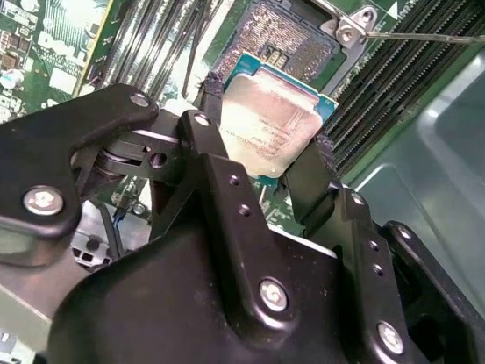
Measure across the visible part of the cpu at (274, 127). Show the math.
Physical span ≈ 4.2 cm
Edge pixels: (222, 96), (306, 146)
Span in pixels = √((306 - 222)² + (146 - 96)²) = 98 px
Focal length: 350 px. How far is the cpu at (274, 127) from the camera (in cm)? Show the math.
Distance from the camera = focal length · physical span / span in pixels = 350 · 4.2 / 98 = 15.0 cm
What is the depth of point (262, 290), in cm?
6.1
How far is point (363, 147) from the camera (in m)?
0.21
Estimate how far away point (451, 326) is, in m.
0.09
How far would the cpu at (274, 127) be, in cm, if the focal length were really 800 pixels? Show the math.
Distance from the camera = focal length · physical span / span in pixels = 800 · 4.2 / 98 = 34.3 cm
